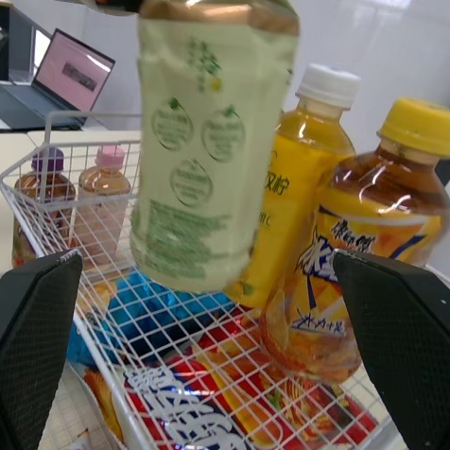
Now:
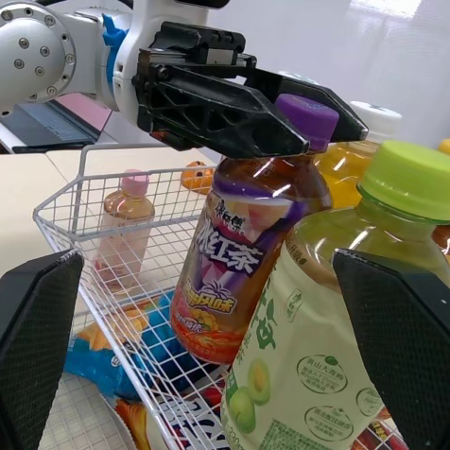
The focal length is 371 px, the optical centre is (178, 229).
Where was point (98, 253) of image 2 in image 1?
[72, 231]
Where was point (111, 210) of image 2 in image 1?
[85, 186]
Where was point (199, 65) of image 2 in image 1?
hidden
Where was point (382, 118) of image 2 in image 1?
[340, 80]
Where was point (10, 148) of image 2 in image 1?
out of view
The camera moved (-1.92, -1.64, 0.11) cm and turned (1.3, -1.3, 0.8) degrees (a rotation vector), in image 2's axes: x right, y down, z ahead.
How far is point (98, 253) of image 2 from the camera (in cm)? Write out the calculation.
Same point in image 1: (72, 231)
Lens distortion: small
Corrected for the turn = (72, 231) rotated by (-1.3, 1.3, -0.8) degrees = (81, 241)
Shift in x = 81 - 98 = -17 px
Pixels from centre = 81 - 178 = -97 px
Depth = (focal length × move right - pixels from centre × move ahead) / shift = (371 × (-1.92) - (-97) × 0.11) / (-17) = (-712.32 - (-10.67)) / (-17) = -701.65 / (-17) = 41.3 cm
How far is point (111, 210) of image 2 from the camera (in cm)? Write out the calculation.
Same point in image 1: (85, 186)
Lens distortion: small
Corrected for the turn = (85, 186) rotated by (-1.3, 1.3, -0.8) degrees = (94, 196)
Shift in x = 94 - 111 = -17 px
Pixels from centre = 94 - 178 = -84 px
Depth = (focal length × move right - pixels from centre × move ahead) / shift = (371 × (-1.92) - (-84) × 0.11) / (-17) = (-712.32 - (-9.24)) / (-17) = -703.08 / (-17) = 41.4 cm
